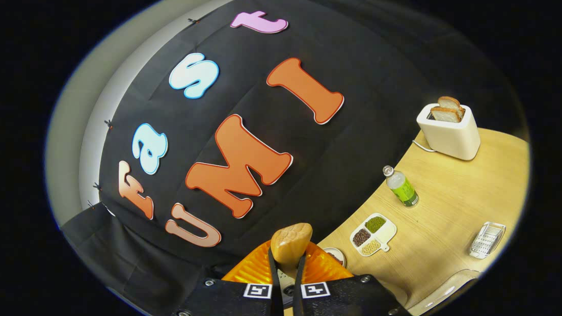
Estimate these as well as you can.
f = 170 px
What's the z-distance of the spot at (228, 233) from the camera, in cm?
67 cm
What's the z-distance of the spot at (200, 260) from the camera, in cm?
75 cm
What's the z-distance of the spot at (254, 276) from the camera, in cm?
7 cm
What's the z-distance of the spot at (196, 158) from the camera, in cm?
57 cm
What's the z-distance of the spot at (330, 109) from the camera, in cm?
58 cm
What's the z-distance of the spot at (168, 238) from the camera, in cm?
70 cm
